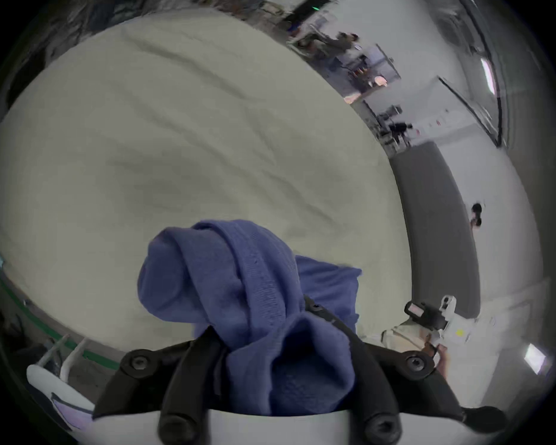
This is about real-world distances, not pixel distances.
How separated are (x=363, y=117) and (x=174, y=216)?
5.598 m

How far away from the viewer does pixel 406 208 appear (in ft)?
3.471

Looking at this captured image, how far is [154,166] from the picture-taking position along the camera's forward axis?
20.3 cm

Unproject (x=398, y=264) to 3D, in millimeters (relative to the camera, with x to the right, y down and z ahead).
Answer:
(645, 224, 741)

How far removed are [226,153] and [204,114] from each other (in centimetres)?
10.4

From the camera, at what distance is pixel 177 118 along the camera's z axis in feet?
0.777

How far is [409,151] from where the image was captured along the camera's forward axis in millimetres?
1151

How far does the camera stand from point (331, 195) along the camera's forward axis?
46.9 centimetres

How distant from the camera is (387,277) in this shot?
0.618m

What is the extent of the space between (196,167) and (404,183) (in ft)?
4.901

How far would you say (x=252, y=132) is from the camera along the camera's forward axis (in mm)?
340

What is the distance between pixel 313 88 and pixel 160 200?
35.12 inches

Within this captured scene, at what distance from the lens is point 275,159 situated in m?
0.363

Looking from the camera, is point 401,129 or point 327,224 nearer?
point 327,224

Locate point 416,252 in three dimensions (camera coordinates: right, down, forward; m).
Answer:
(0.946, 0.207, 0.895)

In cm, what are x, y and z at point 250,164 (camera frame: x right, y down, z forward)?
(-5.3, -11.3, 31.6)

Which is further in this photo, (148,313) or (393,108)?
(393,108)

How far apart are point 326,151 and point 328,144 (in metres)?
0.054

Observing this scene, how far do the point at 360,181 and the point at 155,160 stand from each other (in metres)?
0.703

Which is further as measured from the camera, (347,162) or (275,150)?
(347,162)

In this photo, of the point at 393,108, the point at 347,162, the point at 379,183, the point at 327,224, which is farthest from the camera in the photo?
the point at 393,108

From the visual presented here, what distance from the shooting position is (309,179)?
422mm

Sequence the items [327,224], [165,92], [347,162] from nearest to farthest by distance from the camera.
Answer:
[165,92]
[327,224]
[347,162]
